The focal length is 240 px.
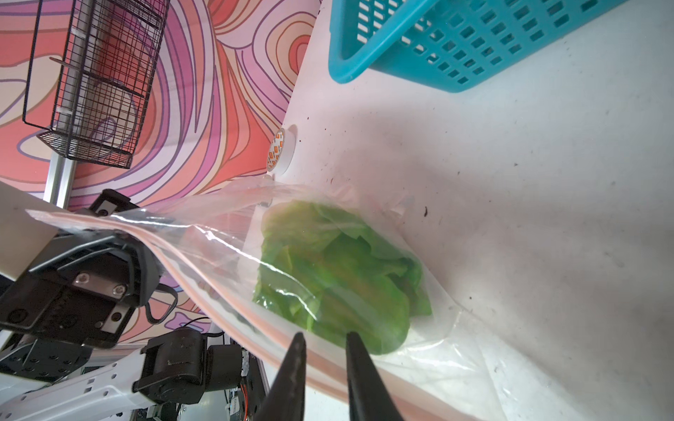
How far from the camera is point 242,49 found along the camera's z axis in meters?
0.542

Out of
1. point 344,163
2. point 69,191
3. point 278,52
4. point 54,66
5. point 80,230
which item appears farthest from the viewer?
point 278,52

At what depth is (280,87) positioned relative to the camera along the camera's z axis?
1.989 ft

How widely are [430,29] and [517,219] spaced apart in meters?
0.117

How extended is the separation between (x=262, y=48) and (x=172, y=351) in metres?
0.606

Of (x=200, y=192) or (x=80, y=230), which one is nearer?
(x=80, y=230)

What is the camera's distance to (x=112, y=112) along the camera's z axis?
1.453 ft

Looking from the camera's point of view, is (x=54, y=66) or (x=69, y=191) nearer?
(x=54, y=66)

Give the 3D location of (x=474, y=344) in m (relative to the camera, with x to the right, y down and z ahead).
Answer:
(0.087, 0.080, 0.155)

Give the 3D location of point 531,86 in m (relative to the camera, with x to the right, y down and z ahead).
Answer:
(0.128, -0.077, 0.162)

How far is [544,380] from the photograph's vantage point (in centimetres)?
12.8

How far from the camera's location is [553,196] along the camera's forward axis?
0.141 meters

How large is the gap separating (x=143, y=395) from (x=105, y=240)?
11.63 inches

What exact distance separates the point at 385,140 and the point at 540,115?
0.435ft

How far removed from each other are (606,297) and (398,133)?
0.609 feet

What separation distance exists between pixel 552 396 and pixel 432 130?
0.593 feet

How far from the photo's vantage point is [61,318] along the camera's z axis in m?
0.147

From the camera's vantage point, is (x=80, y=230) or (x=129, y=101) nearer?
(x=80, y=230)

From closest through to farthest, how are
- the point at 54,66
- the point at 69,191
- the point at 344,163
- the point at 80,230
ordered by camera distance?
the point at 80,230 < the point at 344,163 < the point at 54,66 < the point at 69,191

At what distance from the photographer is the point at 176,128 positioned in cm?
52.0

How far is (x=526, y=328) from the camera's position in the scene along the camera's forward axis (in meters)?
0.138

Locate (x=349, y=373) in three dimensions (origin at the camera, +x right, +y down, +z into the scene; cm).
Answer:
(0.4, 4.8, 7.5)

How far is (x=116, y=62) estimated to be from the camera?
0.421 m
